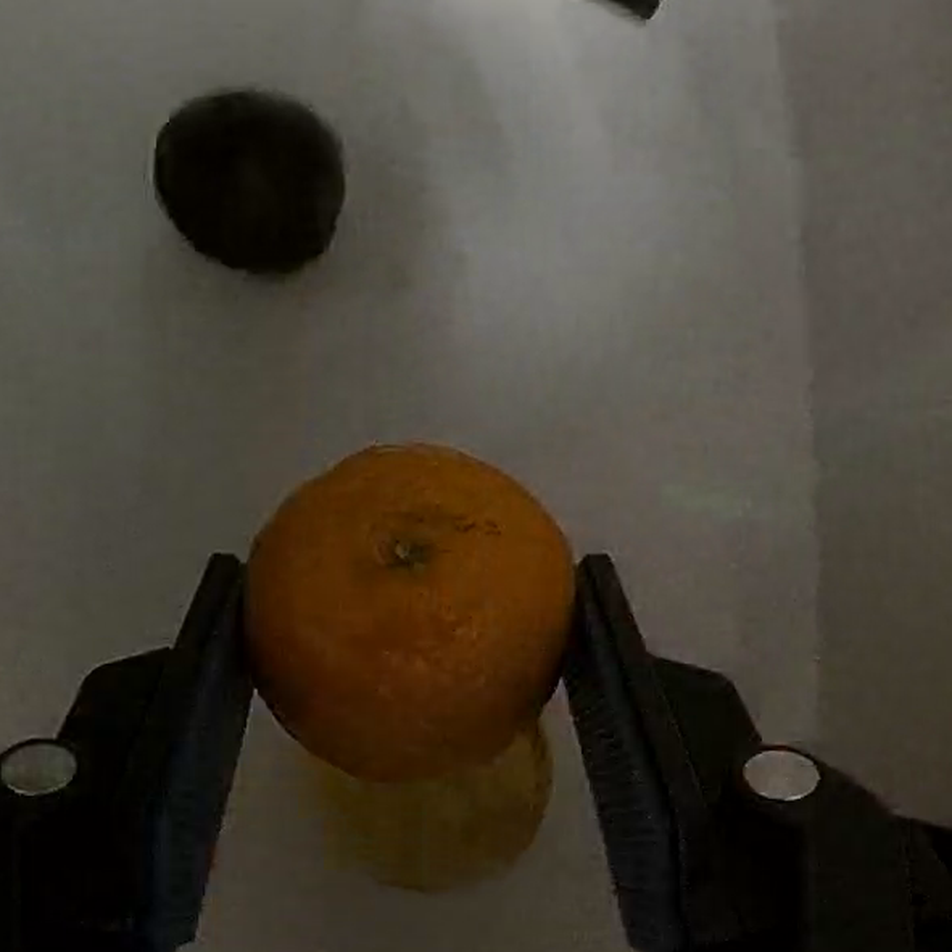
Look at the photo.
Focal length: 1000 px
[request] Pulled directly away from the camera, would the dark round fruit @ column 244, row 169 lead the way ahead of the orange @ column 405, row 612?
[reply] Yes
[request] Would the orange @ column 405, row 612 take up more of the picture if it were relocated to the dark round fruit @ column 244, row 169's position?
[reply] No
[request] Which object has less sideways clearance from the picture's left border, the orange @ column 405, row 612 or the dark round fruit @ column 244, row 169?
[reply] The dark round fruit
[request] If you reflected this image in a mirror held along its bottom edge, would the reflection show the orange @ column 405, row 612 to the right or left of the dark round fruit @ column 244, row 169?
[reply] Right
